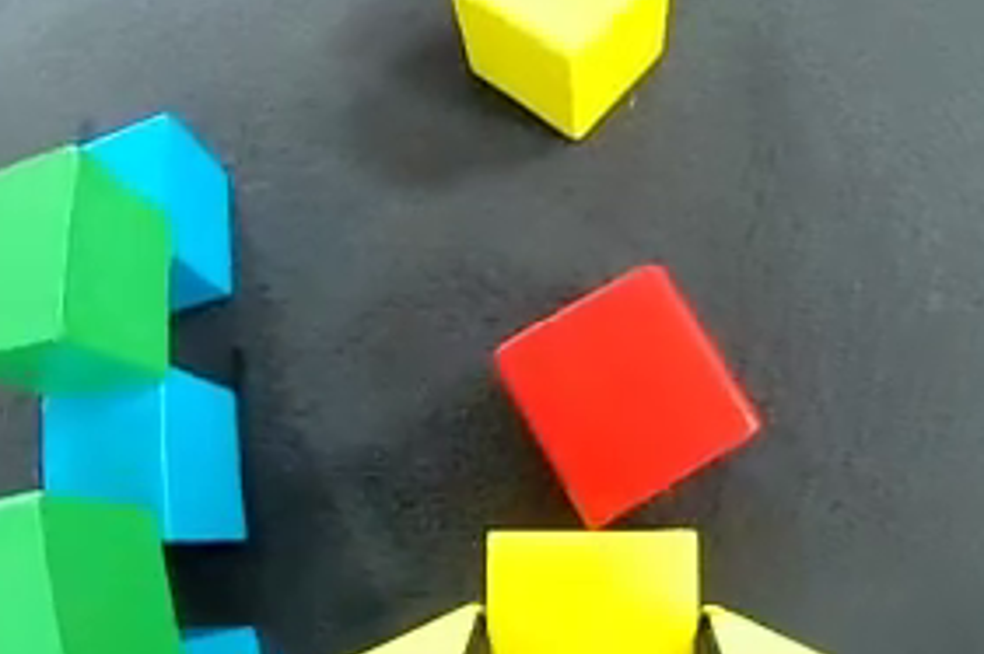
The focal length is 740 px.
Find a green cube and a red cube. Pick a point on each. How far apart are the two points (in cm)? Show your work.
Green cube: pixel (47, 585), depth ≈ 7.2 cm
Red cube: pixel (632, 400), depth ≈ 10.7 cm
Difference in the image plane ≈ 7.9 cm
Depth difference = 10.7 − 7.2 = 3.5 cm
Distance = √(difference in the image plane² + depth difference²) = √(7.9² + 3.5²) = 8.6 cm
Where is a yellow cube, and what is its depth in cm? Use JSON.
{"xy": [593, 610], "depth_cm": 10.0}
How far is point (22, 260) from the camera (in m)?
0.082
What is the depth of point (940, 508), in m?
0.131
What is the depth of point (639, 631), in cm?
9.9
